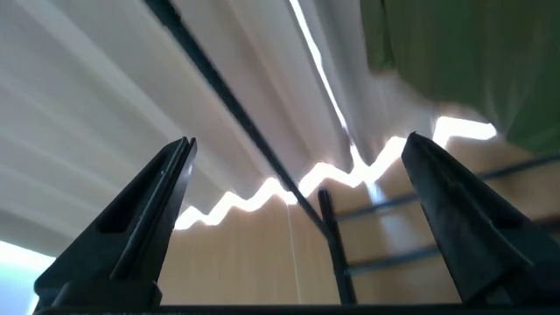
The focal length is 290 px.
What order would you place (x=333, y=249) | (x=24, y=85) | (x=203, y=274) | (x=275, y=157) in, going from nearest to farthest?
(x=275, y=157), (x=24, y=85), (x=333, y=249), (x=203, y=274)

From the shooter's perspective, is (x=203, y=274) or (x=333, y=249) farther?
(x=203, y=274)

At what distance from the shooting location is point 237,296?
0.920 metres

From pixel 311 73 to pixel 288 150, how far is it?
0.997 ft

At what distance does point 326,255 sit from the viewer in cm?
86.2

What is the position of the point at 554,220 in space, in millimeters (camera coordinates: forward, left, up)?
(670, -661, -154)

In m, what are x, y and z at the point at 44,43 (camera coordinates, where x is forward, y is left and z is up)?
(0.600, 0.484, 0.237)

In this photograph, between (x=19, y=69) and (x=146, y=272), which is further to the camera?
(x=19, y=69)

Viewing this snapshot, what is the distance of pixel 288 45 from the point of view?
0.621 m

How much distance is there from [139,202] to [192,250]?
3.524 ft

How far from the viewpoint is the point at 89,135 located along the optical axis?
795 millimetres

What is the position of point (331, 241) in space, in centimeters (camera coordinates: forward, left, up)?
(81.6, -15.9, -24.4)

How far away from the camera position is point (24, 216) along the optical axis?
101.1 centimetres

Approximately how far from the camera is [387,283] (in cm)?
74.6

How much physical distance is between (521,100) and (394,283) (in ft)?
1.823

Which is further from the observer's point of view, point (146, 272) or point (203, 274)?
point (203, 274)

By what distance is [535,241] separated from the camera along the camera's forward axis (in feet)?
0.311

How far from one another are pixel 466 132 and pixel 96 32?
996 mm

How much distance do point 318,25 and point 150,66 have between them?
380 mm

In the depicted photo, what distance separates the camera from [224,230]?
1.083 meters

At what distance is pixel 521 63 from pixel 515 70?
0.041 feet

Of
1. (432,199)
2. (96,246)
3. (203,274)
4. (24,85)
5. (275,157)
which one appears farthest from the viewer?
(203,274)

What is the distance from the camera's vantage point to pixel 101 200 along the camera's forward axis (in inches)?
40.74
